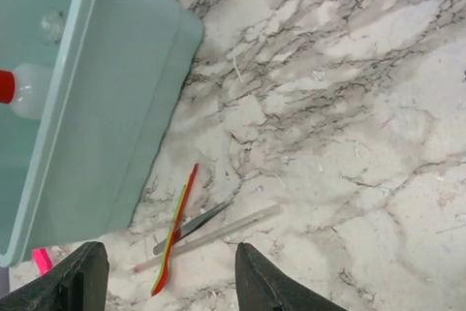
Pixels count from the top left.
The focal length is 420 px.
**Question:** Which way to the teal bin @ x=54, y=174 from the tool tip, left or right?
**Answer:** Should be left.

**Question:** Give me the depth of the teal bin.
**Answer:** That's 0.352 m.

